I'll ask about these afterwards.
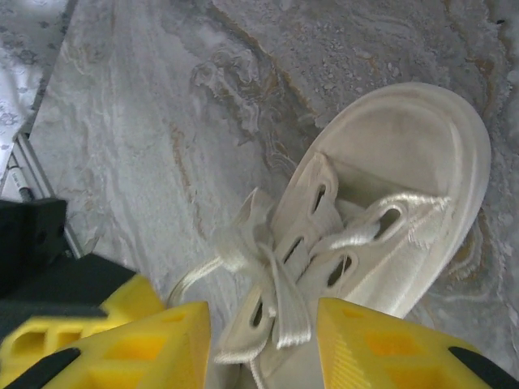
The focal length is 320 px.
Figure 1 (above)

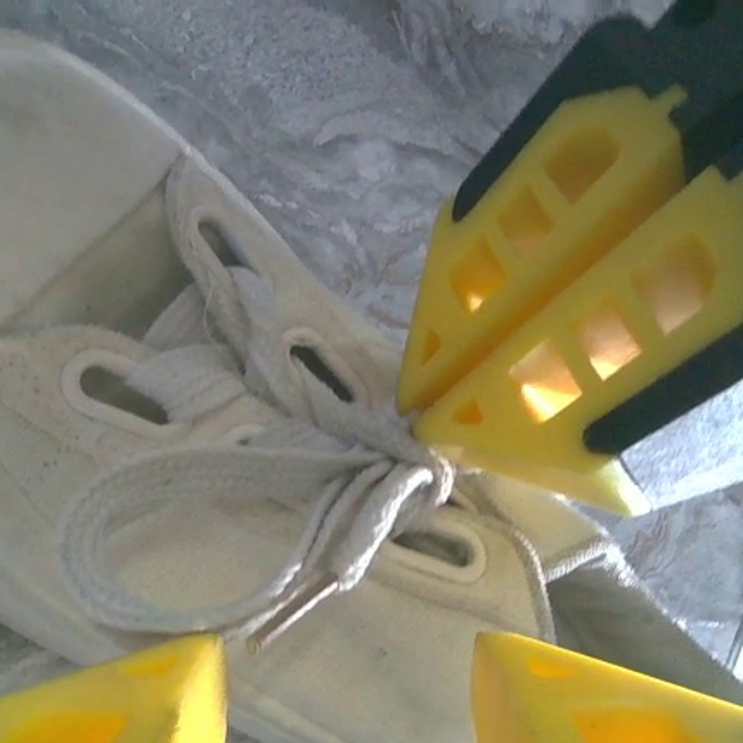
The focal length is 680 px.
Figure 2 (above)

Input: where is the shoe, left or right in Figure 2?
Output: left
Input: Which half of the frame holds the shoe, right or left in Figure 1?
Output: right
